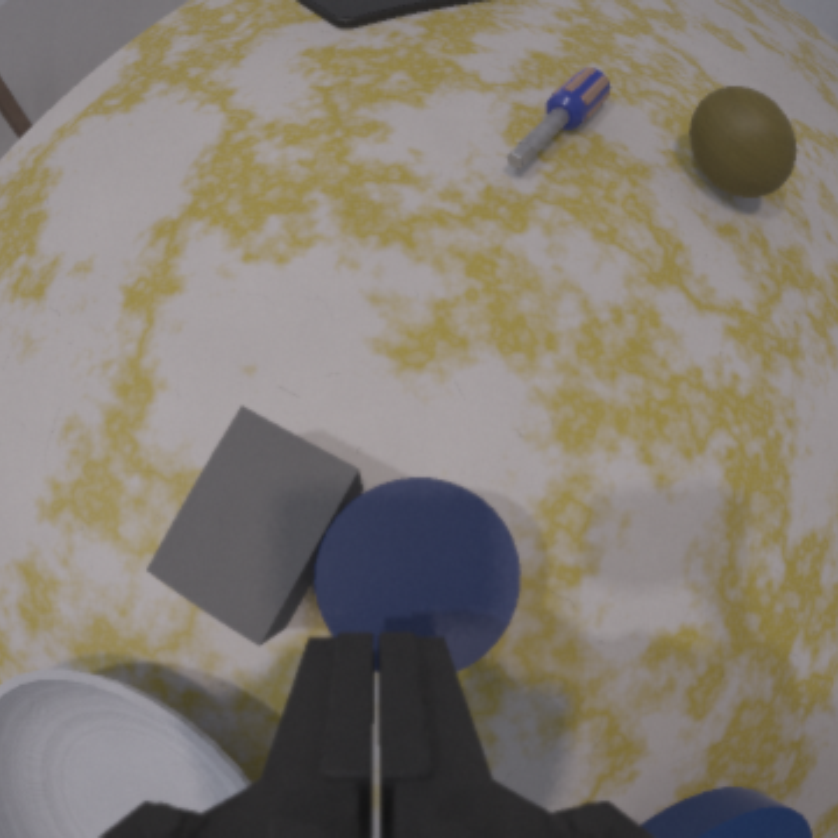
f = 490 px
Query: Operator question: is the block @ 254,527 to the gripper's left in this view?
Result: yes
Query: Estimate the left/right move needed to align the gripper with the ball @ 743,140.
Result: right: 15.9 centimetres
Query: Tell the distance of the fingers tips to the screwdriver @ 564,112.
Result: 22.4 centimetres
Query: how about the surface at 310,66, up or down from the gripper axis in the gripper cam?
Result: up
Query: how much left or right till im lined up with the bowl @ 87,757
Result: left: 9.6 centimetres
